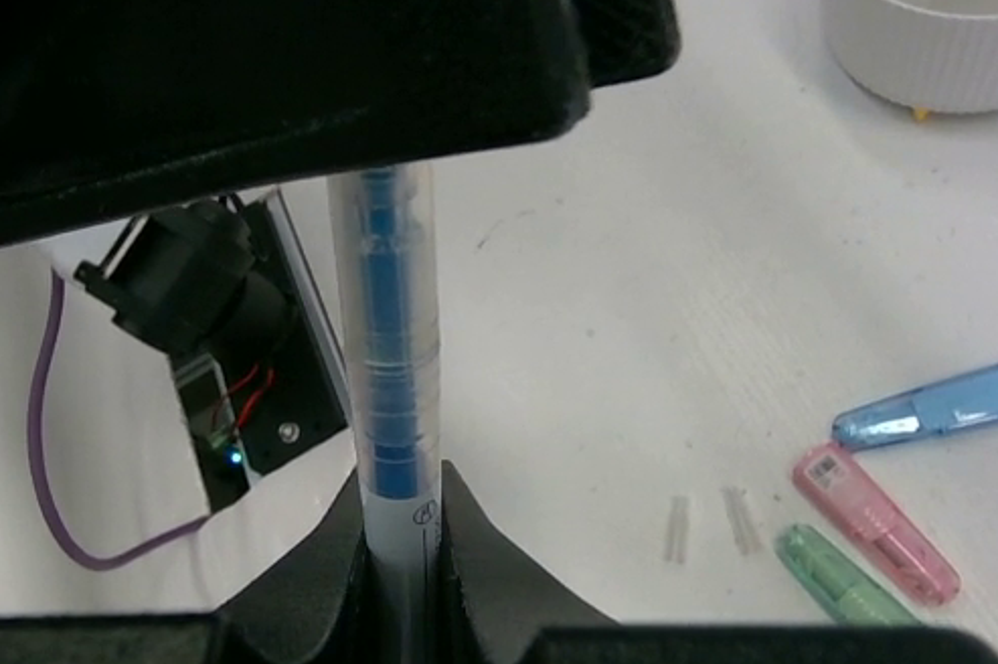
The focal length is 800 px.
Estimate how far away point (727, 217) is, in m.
0.456
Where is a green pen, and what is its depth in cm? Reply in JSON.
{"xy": [830, 577], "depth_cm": 36.9}
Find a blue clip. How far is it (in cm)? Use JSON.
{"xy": [992, 395], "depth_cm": 36.6}
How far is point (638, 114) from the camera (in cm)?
50.1
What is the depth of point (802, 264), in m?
0.431
